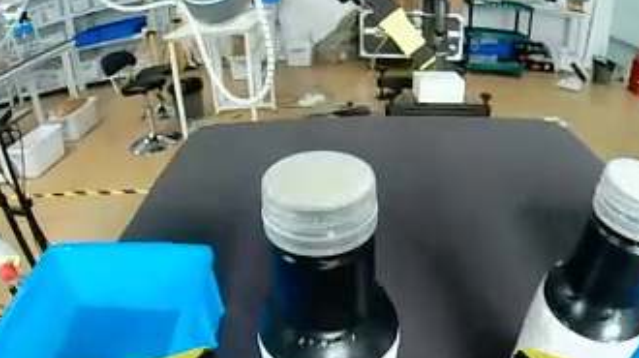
### Compare the bottle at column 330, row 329 and the cap at column 320, row 196. Which is longer in real life?
The bottle

### Down or up in the picture: which way must the cap at column 320, row 196 go to end up at the bottle?
Down

